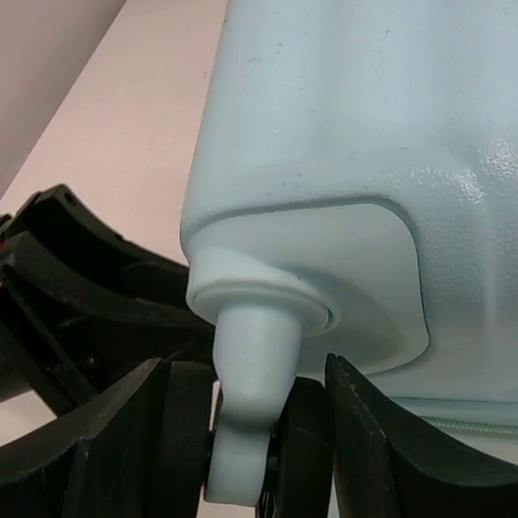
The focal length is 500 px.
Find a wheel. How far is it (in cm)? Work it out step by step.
Location: (293, 504)
Edge pixels: (267, 469), (331, 479)
Size in the image = √((331 - 267)² + (479 - 469)²) = 65 px
Real size ≈ 1.6 cm
Distance from the camera = focal length · real size / size in the image = 500 · 1.6 / 65 = 12.3 cm
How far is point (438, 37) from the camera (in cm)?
10.8
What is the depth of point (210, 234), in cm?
11.9
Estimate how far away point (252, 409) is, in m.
0.118
